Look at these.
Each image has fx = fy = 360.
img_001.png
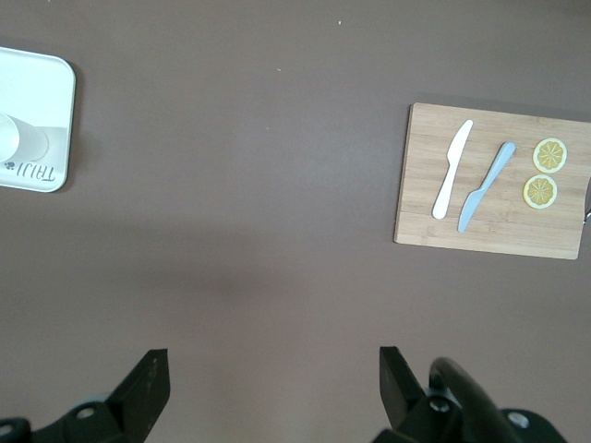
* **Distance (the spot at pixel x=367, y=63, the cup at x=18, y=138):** 22.9 inches
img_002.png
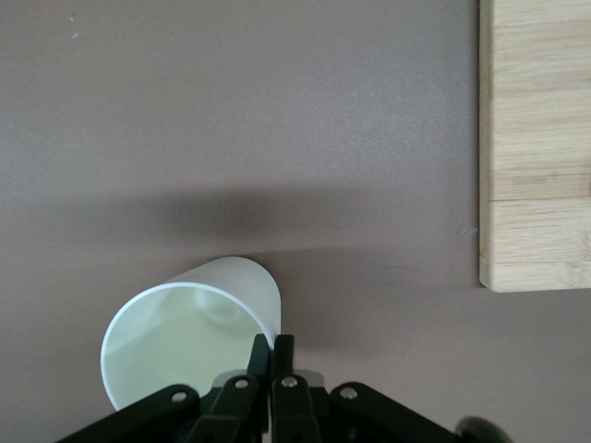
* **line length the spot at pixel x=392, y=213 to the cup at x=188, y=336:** 5.7 inches
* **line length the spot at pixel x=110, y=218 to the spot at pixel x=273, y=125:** 4.8 inches
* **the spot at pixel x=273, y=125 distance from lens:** 8.5 inches
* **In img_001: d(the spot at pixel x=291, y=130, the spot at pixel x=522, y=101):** 15.8 inches
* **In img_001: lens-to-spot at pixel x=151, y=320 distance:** 24.9 inches
